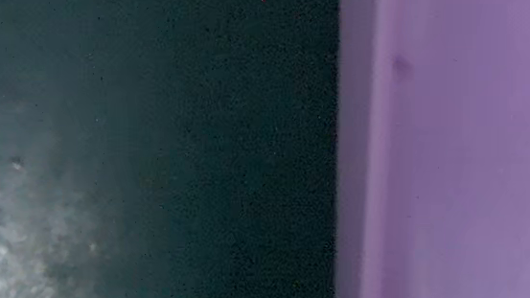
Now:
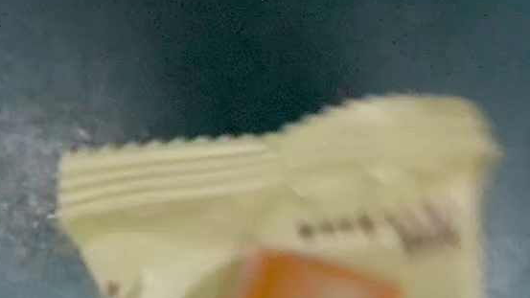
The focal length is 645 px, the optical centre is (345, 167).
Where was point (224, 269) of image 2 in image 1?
moved
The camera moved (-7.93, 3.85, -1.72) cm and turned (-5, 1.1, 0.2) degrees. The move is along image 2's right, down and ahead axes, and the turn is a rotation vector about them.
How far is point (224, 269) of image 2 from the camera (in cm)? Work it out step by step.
Match in image 1: it moved, so can't triangulate
Depth ≈ 8.2 cm
